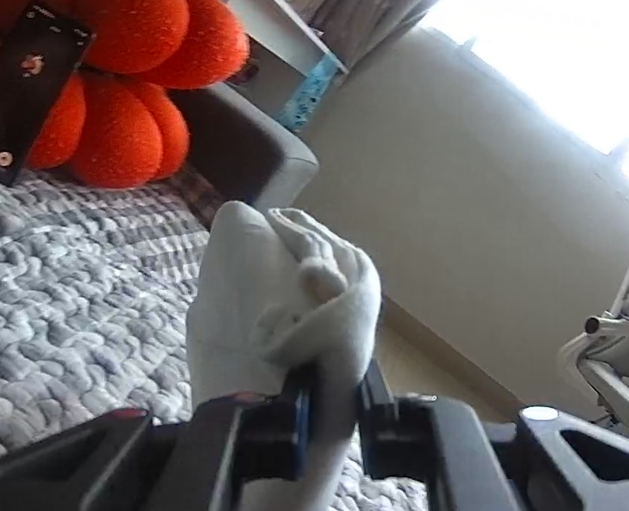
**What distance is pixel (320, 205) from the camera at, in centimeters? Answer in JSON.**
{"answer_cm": 228.8}

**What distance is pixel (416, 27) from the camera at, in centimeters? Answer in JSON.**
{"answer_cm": 211.6}

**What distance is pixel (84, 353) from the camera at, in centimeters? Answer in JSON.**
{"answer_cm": 31.2}

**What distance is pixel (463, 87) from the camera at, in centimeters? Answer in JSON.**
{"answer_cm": 211.3}

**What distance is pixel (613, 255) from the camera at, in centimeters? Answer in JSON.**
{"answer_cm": 204.1}

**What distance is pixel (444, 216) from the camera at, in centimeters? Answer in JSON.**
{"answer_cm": 218.6}

